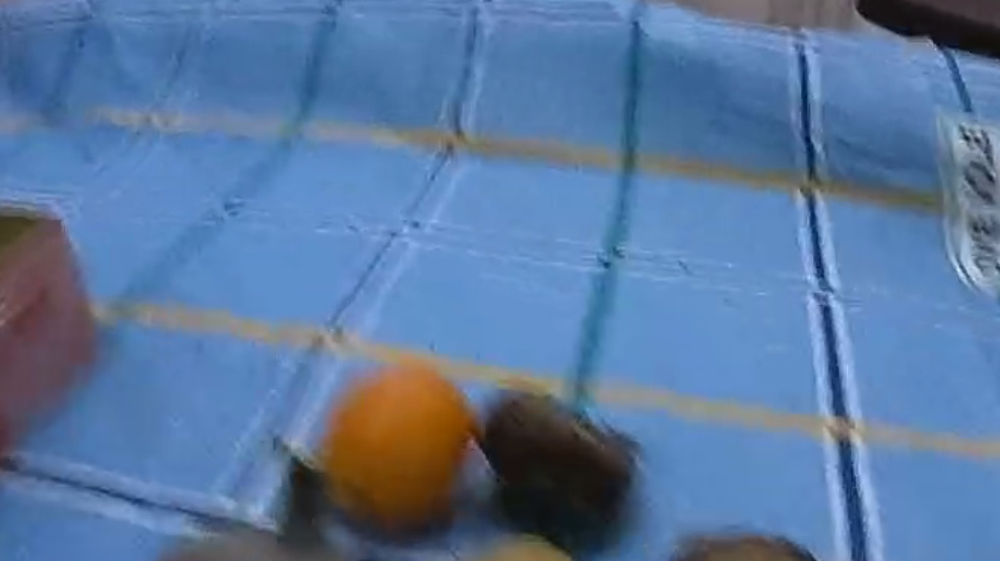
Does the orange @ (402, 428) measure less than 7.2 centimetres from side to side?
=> Yep
